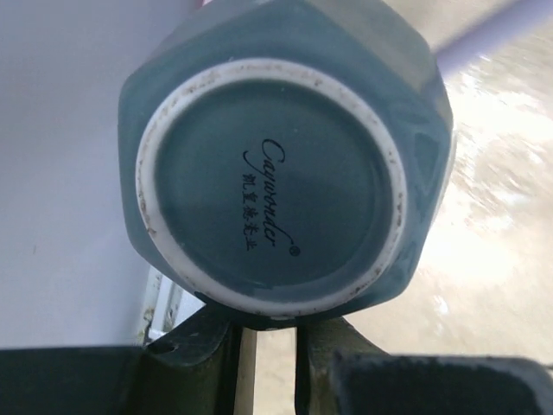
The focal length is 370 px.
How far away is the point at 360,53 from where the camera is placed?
0.061m

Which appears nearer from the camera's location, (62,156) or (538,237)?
(62,156)

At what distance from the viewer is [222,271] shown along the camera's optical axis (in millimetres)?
79

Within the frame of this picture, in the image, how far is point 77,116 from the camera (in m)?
0.167

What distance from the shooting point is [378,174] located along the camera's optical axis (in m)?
0.066

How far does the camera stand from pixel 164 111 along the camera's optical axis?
66 mm

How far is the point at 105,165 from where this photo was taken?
0.201 metres

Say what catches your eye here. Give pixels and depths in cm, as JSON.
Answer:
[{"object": "blue-grey mug", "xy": [271, 181], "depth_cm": 7.1}]

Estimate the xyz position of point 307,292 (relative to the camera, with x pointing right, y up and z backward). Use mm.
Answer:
(6, -18, -77)

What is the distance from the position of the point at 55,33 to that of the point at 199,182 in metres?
0.115

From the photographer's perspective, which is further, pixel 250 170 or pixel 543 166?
pixel 543 166

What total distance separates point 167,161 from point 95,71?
125mm

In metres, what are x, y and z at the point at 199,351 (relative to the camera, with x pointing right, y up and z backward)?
(-0.014, -0.026, -0.068)

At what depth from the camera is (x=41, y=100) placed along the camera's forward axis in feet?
0.479

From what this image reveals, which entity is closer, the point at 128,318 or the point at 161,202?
the point at 161,202

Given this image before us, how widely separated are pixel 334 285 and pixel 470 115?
188 millimetres

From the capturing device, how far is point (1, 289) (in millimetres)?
159

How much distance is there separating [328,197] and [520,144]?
0.206 meters
